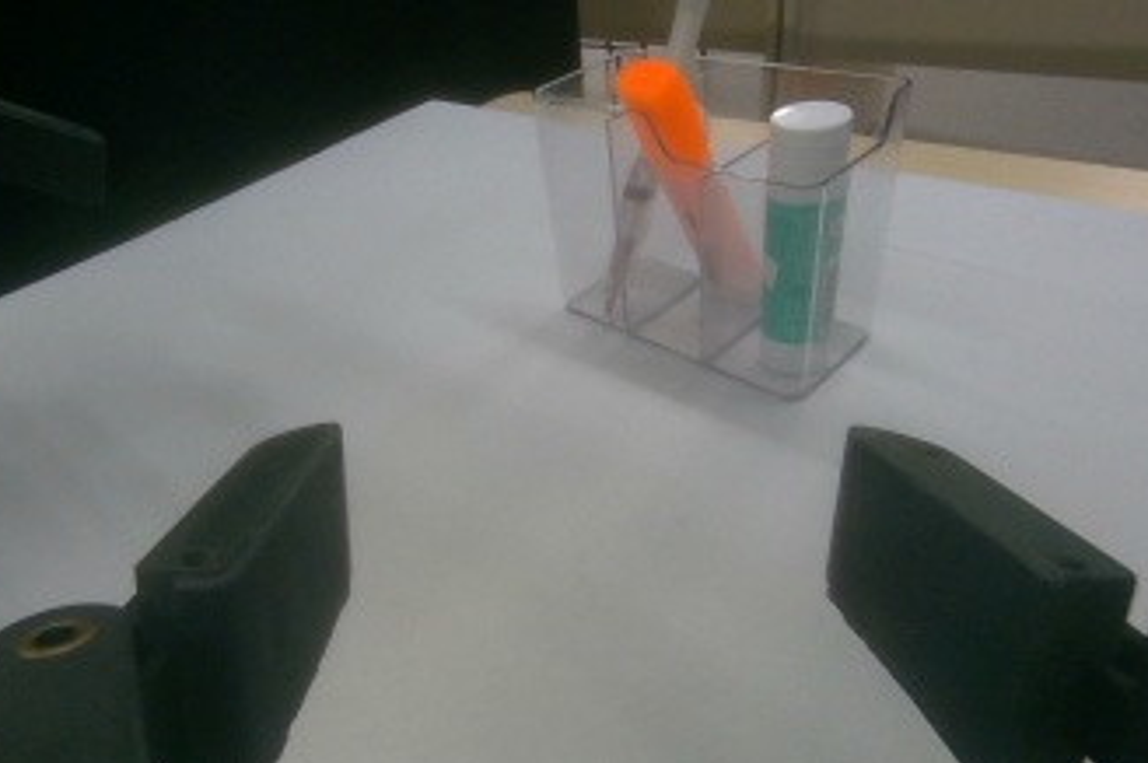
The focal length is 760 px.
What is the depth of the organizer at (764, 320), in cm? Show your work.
Physical span: about 13.2 cm
Edge pixels: (549, 206), (884, 241)
Span in the image = sqrt((884 - 549)^2 + (241 - 206)^2) = 337 px
Depth = focal length * physical span / span in the image = 760 * 13.2 / 337 = 29.8 cm
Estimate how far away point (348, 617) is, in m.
0.243
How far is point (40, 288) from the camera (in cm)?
47.5
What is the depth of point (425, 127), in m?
0.604
